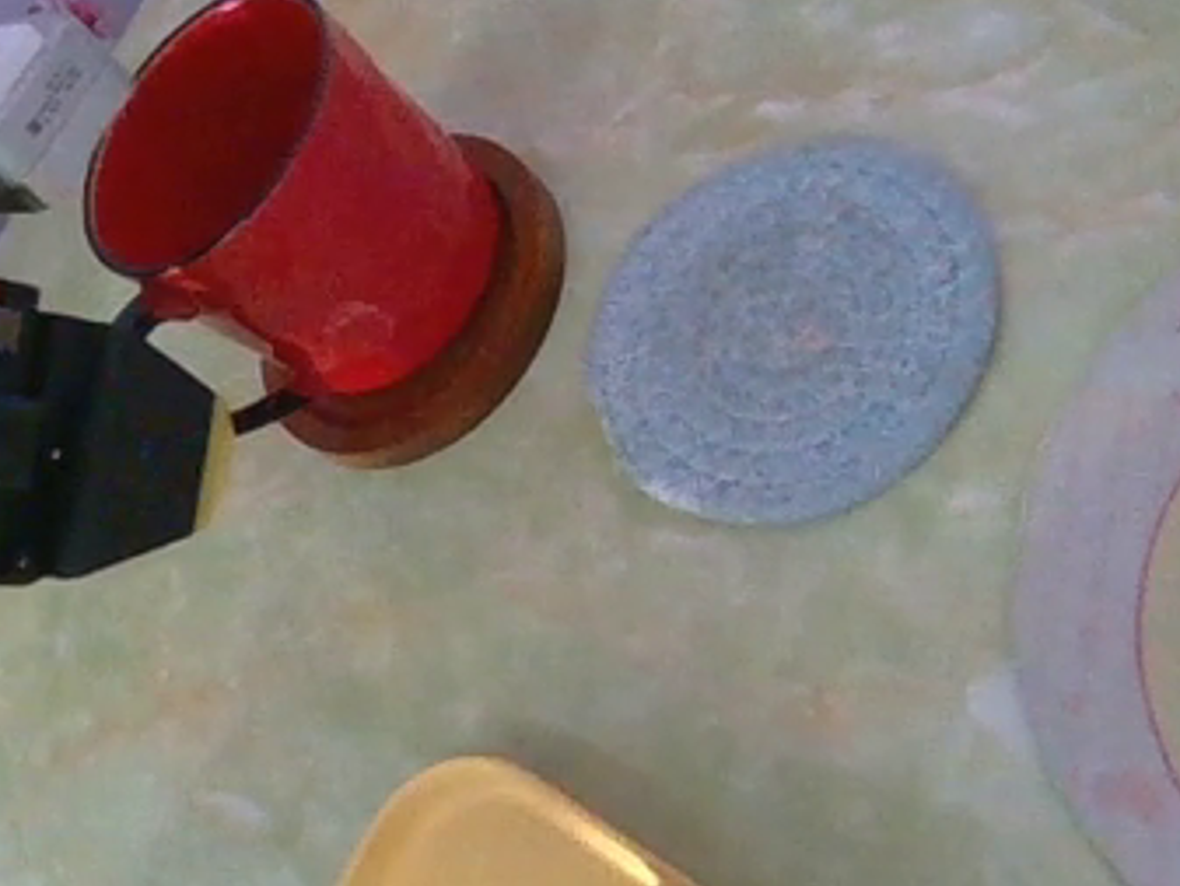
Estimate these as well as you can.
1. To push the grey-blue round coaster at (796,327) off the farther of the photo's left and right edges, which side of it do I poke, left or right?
right
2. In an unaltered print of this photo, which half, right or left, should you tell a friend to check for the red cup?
left
